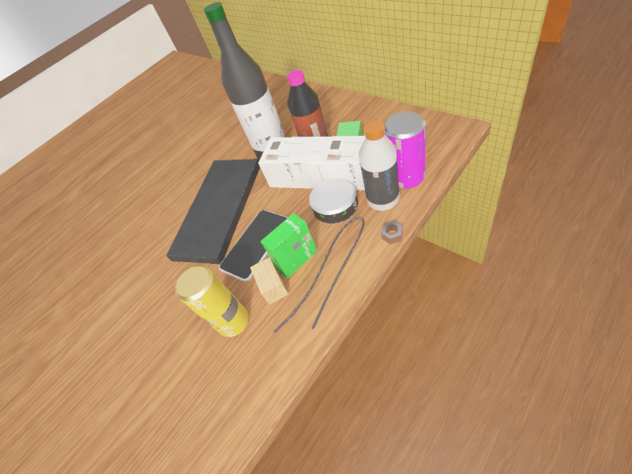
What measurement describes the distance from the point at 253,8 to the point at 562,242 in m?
1.286

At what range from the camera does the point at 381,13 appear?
83.6 cm

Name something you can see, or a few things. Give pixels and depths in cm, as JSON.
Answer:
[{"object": "bottle", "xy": [379, 167], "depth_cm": 56.0}, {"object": "box", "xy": [290, 245], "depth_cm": 56.1}, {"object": "can", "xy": [212, 301], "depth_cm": 47.8}, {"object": "phone", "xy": [250, 246], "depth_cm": 65.1}]

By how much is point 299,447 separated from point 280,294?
2.494ft

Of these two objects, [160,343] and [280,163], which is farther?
[280,163]

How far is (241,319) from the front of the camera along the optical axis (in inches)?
21.52

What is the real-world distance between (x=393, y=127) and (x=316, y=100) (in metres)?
0.179

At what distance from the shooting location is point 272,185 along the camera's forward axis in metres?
0.734

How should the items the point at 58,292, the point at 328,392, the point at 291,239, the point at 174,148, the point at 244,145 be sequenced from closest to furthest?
the point at 291,239 < the point at 58,292 < the point at 244,145 < the point at 174,148 < the point at 328,392

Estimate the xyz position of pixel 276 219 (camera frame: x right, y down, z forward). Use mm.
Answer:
(-73, -33, 675)

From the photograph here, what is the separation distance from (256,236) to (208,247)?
88 mm

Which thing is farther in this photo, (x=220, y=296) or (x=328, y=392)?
(x=328, y=392)

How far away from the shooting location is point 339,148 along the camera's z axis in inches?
25.93

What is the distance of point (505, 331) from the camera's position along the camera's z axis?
116.0cm

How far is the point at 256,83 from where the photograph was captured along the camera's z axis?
645 millimetres

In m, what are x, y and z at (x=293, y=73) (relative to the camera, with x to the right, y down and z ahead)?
(-0.041, -0.295, 0.655)

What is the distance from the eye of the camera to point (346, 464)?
1.048 meters

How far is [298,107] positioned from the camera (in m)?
0.674
